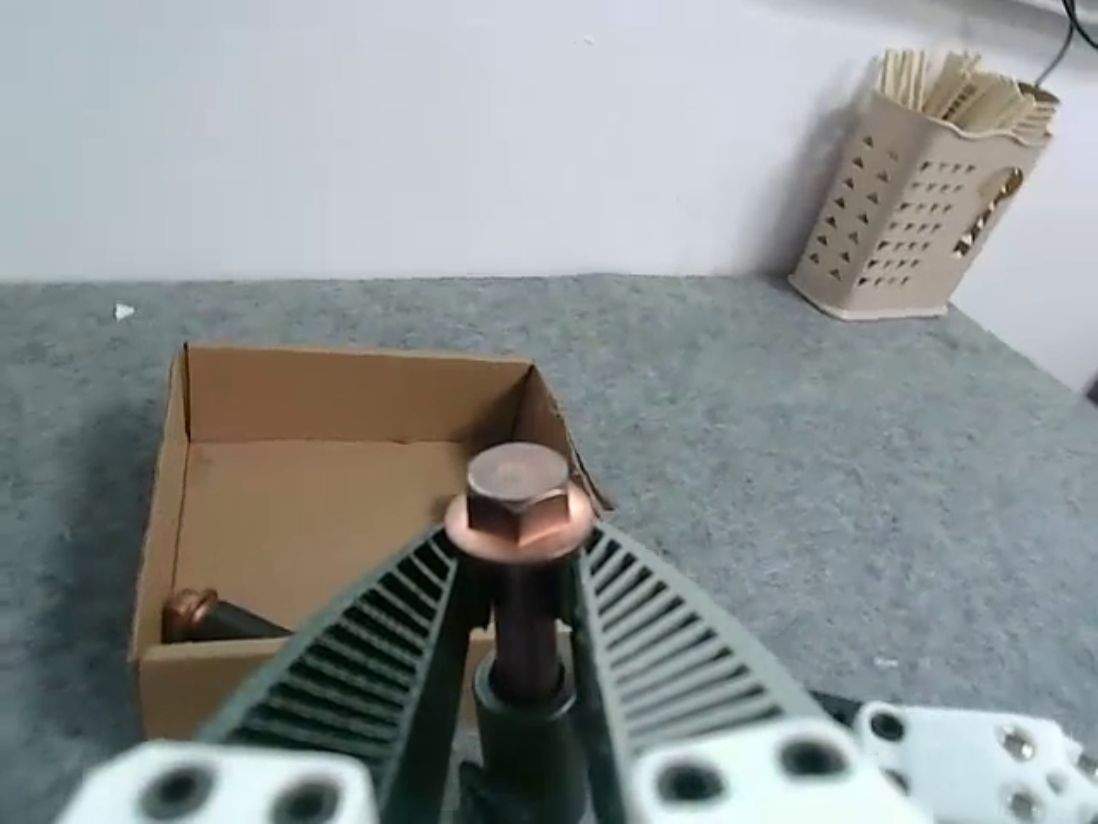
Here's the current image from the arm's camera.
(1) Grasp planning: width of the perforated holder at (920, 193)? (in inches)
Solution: That'd be about 5.2 in.
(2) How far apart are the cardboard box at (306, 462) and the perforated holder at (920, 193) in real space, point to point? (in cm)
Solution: Just about 45.7 cm.
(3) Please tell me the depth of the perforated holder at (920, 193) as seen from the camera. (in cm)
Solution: It's about 54.9 cm away.
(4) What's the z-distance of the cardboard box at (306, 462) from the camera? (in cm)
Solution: Its depth is about 35.4 cm.
